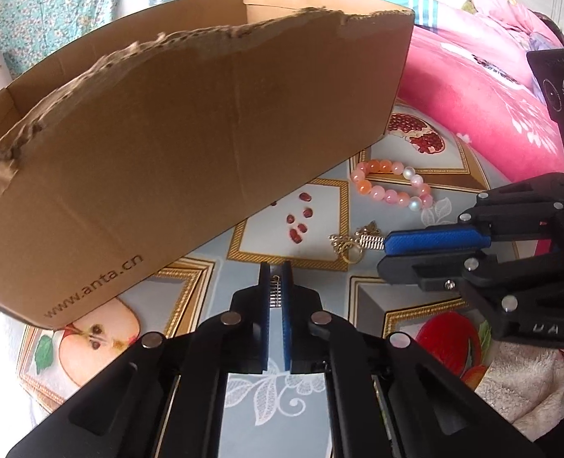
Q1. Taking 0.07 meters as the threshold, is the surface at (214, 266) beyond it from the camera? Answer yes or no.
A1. yes

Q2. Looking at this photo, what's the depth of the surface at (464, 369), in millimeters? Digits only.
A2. 97

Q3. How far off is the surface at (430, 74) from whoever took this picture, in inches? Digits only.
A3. 9.4

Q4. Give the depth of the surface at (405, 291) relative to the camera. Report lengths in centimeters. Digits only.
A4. 12.6

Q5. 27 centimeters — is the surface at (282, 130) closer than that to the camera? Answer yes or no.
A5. yes

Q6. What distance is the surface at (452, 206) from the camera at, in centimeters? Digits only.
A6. 15.7

